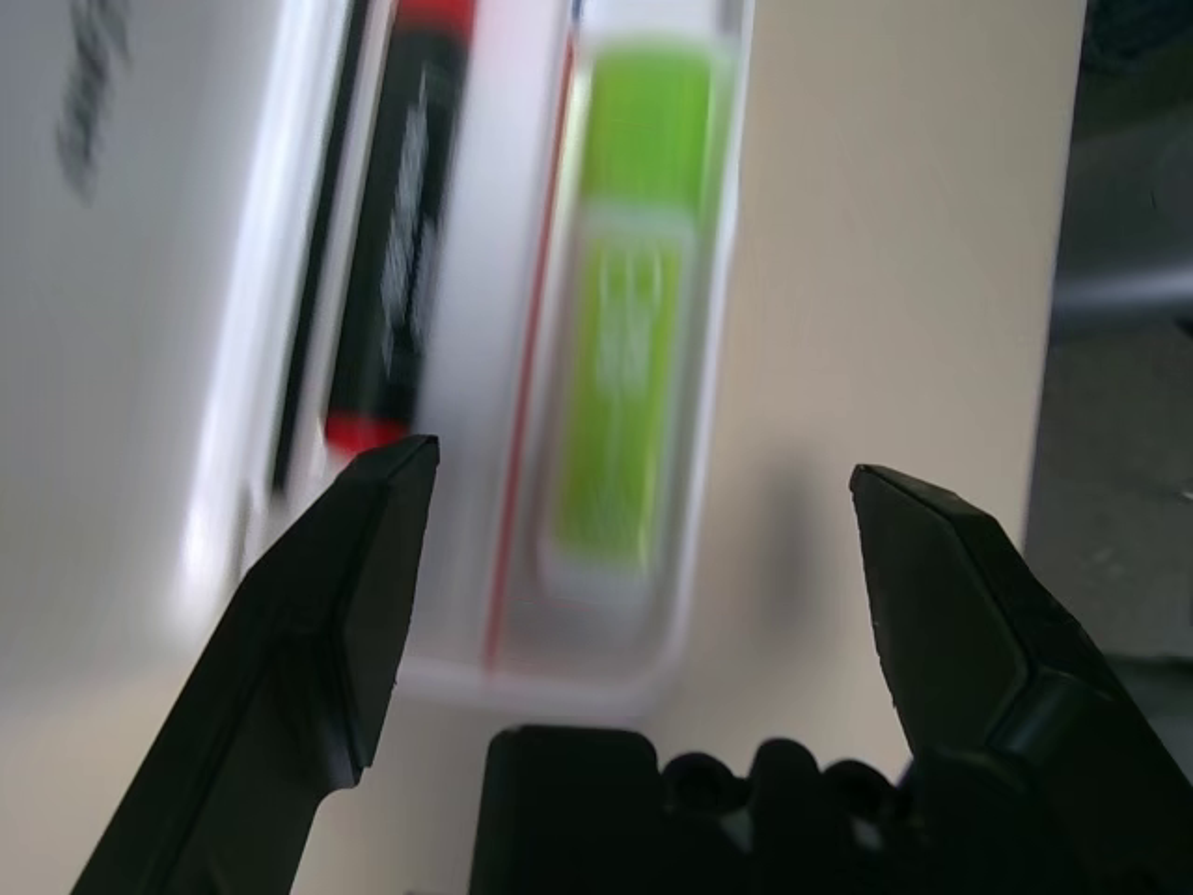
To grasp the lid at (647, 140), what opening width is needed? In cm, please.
2.4cm
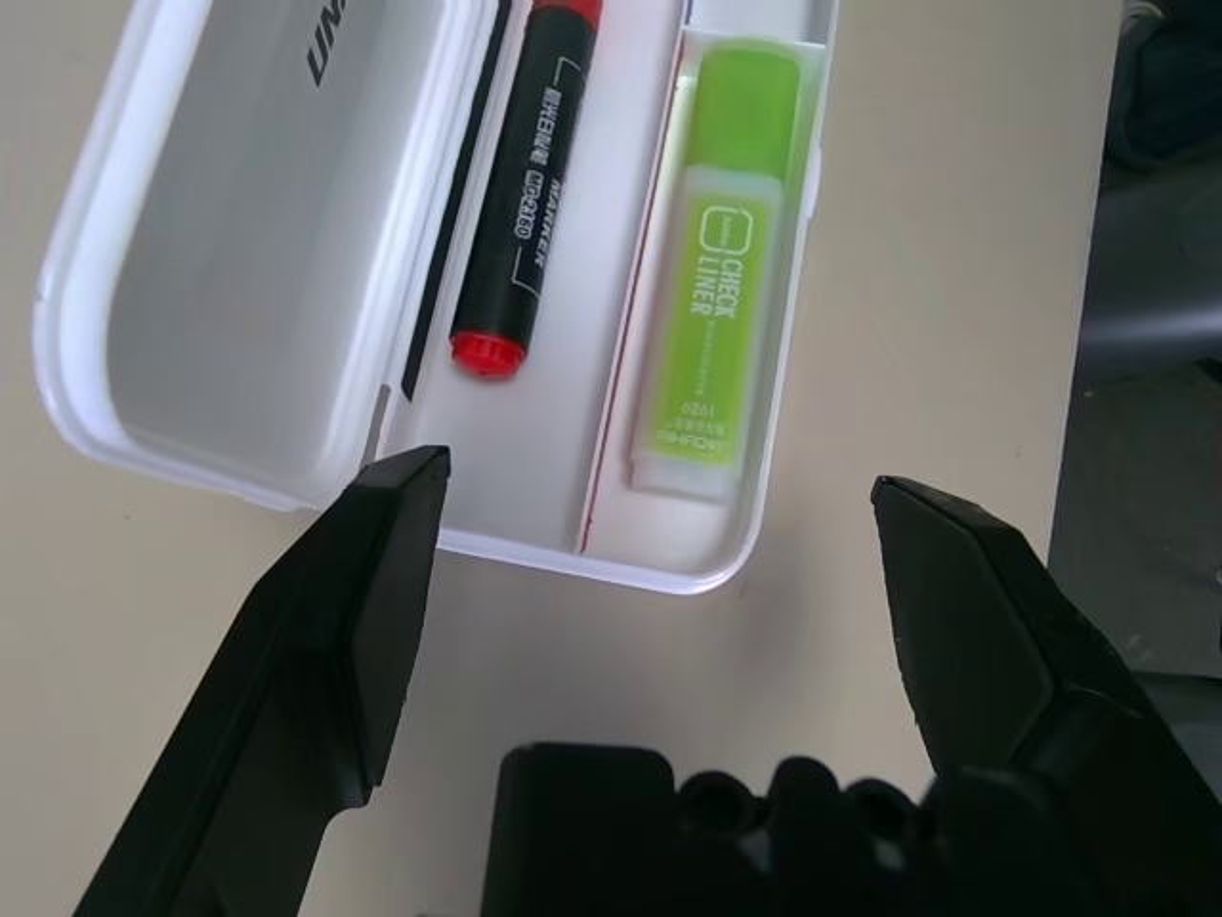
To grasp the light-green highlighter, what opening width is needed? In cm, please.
2.4cm
